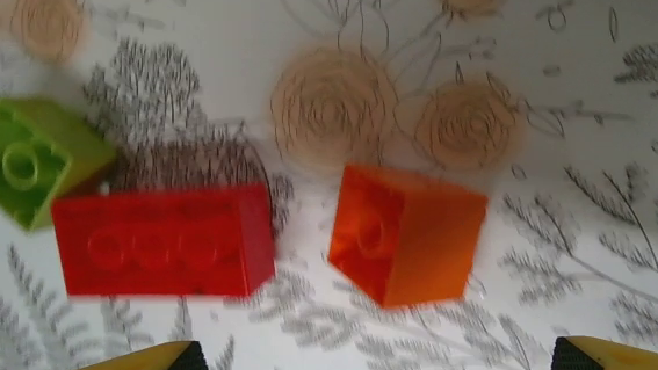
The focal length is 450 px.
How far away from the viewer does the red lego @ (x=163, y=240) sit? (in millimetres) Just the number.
134

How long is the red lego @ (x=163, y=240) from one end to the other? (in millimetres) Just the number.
67

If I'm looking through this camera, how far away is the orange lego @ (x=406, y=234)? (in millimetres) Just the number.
112

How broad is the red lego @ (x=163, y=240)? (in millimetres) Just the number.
32

